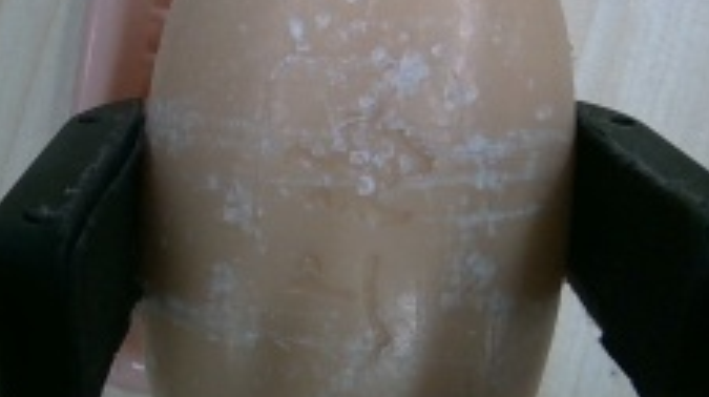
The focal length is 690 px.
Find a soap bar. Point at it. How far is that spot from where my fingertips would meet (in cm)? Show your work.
Where the fingertips would meet: pixel (345, 149), depth ≈ 11.4 cm
Soap bar: pixel (363, 96), depth ≈ 7.4 cm
Ahead = object depth − fingertip depth = 7.4 − 11.4 = -4.0 cm
Right of the fingertips ≈ -0.1 cm
Down from the fingertips ≈ -0.8 cm
Total distance = √(ahead² + right² + down²) = √((-4.0)² + (-0.1)² + (-0.8)²) = 4.1 cm
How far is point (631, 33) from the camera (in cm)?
15.6
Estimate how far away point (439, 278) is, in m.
0.075
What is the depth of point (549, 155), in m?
0.081
